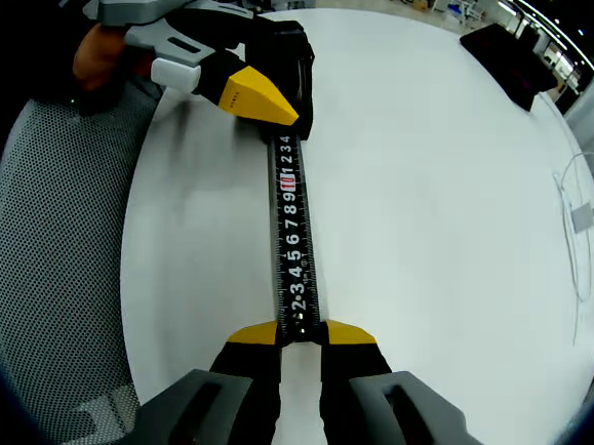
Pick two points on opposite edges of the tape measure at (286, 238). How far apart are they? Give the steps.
Real span ≈ 2.0 cm
Edges: (274, 240), (310, 237)
Span in the image = sqrt((310 - 274)^2 + (240 - 237)^2) = 36 px
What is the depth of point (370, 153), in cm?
16.7
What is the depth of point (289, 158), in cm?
14.7
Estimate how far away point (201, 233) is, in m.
0.150
